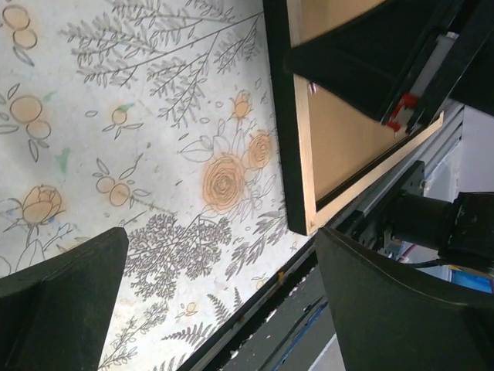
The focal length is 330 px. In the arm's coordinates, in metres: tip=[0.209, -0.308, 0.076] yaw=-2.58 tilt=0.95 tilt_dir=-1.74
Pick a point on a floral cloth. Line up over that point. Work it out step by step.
Floral cloth: pixel (86, 111)
Where the gripper would land: (148, 202)
Offset right in the picture ≈ -0.032 m
Offset up in the picture ≈ 0.052 m
Picture right, in the arm's axes = (cos(yaw), sin(yaw)) = (cos(-2.58), sin(-2.58)) = (-0.846, -0.533)
Picture up, in the arm's axes = (-sin(yaw), cos(yaw)) = (0.533, -0.846)
Move = offset right * picture right + offset up * picture up = -0.032 * (-0.846, -0.533) + 0.052 * (0.533, -0.846) = (0.055, -0.027) m
New position = tip + move = (0.209, -0.308) + (0.055, -0.027) = (0.264, -0.335) m
Length of the move = sqrt(0.055^2 + (-0.027)^2) = 0.061 m
Lined up before moving (within 0.02 m)? 0.061 >= 0.02, so no
